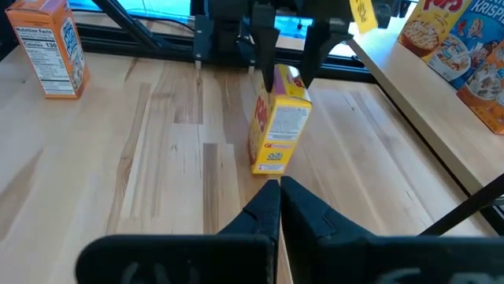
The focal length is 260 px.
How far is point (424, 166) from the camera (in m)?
0.432
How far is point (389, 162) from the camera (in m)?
0.420
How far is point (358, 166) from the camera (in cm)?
40.0
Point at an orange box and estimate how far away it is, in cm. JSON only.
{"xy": [41, 18], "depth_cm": 29.7}
